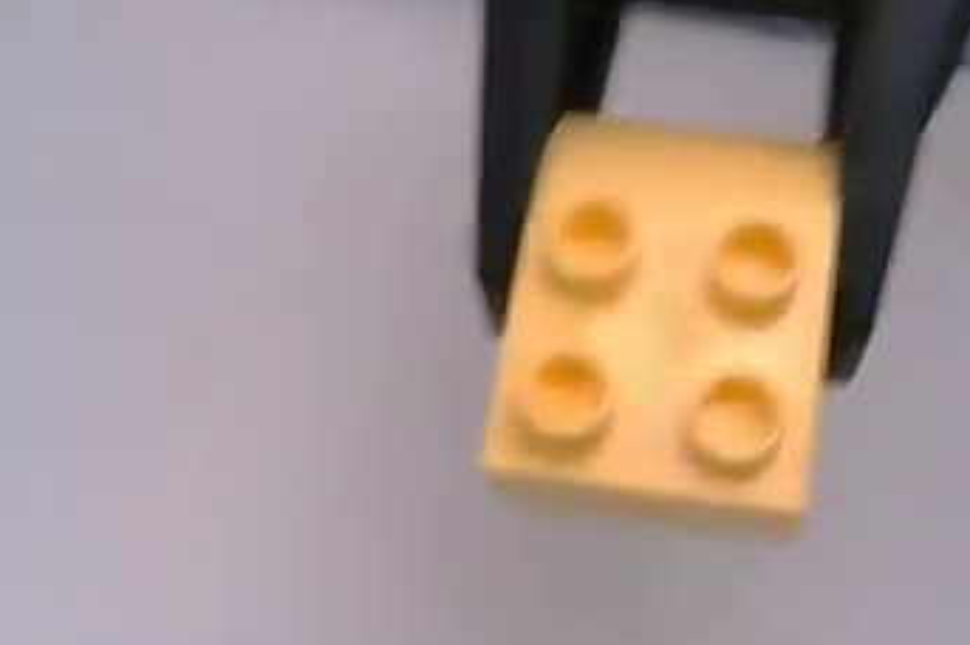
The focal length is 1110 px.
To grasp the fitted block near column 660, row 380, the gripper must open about 0.031 m.
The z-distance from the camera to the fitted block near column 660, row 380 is 0.107 m.
